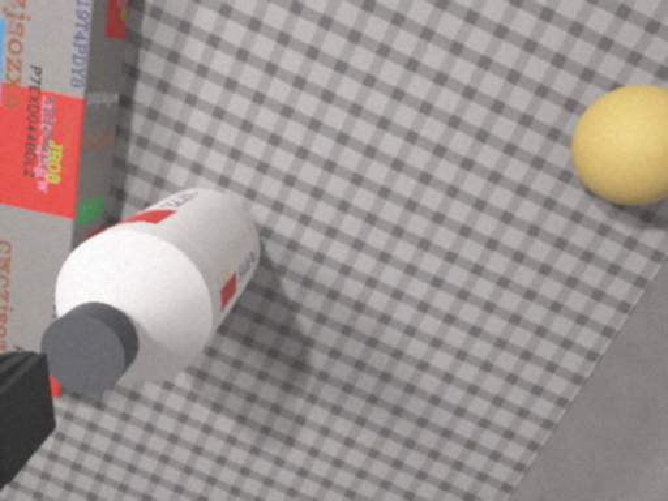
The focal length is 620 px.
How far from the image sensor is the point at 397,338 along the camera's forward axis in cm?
36.2

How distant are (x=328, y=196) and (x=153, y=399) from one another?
17.1 cm

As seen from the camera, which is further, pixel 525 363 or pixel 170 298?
pixel 525 363

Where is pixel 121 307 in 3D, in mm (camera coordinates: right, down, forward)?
(-78, 21, 226)

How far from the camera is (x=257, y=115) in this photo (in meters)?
0.33

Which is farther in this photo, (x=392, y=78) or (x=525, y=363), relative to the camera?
(x=525, y=363)

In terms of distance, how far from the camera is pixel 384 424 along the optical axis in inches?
14.86

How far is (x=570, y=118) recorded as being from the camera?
0.32 m

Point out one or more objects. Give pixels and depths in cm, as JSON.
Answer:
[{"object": "bottle", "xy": [150, 291], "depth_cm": 23.4}, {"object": "ball", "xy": [624, 145], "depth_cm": 27.3}]

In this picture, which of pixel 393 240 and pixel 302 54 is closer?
pixel 302 54

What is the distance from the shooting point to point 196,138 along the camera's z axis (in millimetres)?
340

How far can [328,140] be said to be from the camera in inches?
13.18

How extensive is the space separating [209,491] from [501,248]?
241mm

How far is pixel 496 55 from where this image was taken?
317 mm

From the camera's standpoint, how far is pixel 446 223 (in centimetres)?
34.2

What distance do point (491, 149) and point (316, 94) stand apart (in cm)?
9.8

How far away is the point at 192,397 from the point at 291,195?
0.14 m

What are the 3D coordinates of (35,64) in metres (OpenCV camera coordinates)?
(-0.143, -0.089, 0.295)
